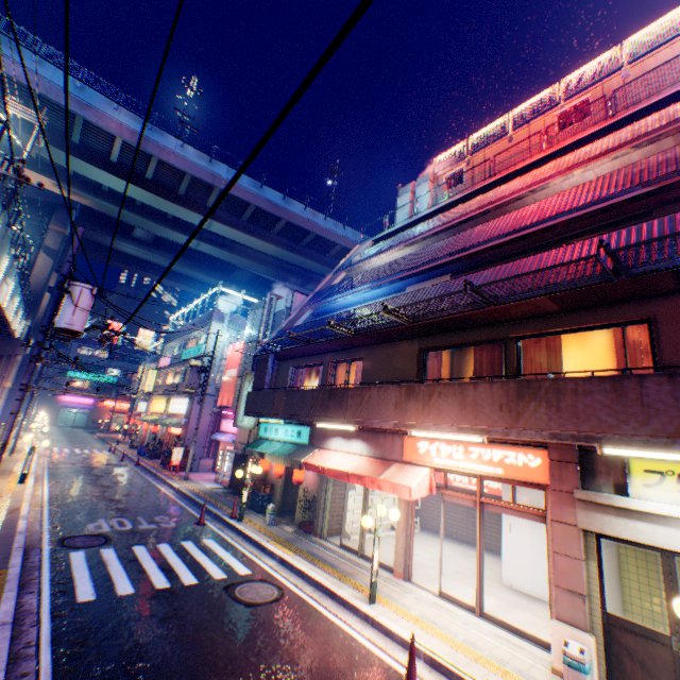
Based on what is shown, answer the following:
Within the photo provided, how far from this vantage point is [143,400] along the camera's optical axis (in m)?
52.9

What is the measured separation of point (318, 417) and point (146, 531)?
719 cm

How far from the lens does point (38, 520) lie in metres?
11.8

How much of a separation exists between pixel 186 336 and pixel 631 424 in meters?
34.1

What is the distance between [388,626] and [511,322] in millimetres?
7757

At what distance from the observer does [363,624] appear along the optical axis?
7629 mm

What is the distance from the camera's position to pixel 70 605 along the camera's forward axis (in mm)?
7062

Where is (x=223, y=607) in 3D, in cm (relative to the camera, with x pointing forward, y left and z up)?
(767, 263, -603)

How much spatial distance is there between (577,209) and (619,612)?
33.0 ft

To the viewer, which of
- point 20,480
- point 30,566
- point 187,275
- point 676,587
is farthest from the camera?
point 187,275

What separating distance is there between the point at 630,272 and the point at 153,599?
1208 cm

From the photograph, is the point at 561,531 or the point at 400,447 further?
the point at 400,447

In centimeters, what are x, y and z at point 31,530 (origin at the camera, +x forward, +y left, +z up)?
(1073, 974, -602)

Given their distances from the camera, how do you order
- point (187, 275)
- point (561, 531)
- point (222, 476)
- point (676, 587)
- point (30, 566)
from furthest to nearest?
point (187, 275)
point (222, 476)
point (30, 566)
point (561, 531)
point (676, 587)

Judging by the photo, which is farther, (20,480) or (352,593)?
(20,480)

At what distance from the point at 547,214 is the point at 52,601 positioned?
1567 cm

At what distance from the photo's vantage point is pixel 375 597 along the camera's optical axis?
27.3 ft

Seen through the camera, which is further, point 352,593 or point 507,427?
point 352,593

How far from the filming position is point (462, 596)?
30.2 feet

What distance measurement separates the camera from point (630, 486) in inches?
246

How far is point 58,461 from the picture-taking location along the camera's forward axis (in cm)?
2383

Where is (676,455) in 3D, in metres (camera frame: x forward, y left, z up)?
(5.60, -5.54, -1.90)

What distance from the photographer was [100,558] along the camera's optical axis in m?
9.41
